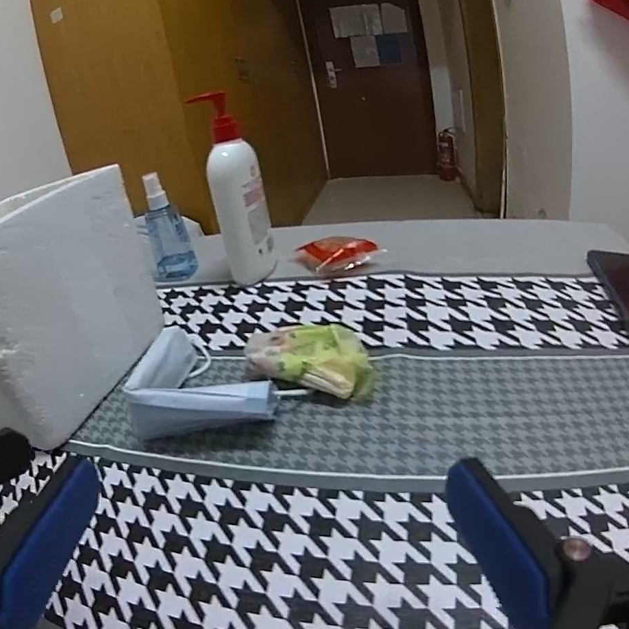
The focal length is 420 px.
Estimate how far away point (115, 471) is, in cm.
25.1
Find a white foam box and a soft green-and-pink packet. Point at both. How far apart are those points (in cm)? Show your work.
White foam box: pixel (31, 311), depth ≈ 24.4 cm
Soft green-and-pink packet: pixel (311, 359), depth ≈ 26.7 cm
Difference across the image ≈ 18.6 cm
Depth difference = 26.7 − 24.4 = 2.3 cm
Total distance = √(difference across the image² + depth difference²) = √(18.6² + 2.3²) = 18.7 cm
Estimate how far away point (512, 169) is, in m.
1.632
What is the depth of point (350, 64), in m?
3.088
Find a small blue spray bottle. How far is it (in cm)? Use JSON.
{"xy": [168, 238], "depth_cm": 46.4}
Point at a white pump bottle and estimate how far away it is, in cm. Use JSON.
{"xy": [240, 214], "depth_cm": 39.3}
